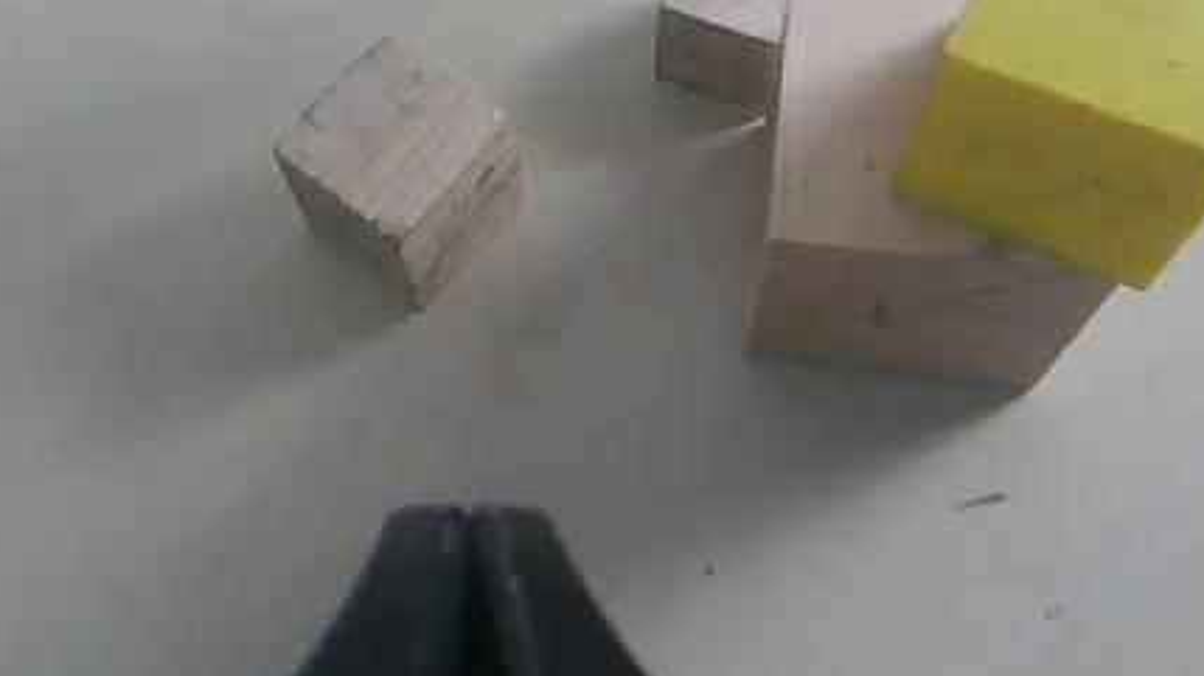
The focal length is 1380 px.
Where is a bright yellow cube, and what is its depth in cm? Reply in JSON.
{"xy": [1124, 40], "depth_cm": 27.6}
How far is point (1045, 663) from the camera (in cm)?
35.7
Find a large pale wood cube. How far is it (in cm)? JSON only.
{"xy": [885, 284], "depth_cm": 34.3}
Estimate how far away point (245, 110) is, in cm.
45.6
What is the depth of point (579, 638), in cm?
9.3
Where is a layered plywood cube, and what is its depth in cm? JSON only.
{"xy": [399, 164], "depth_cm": 38.5}
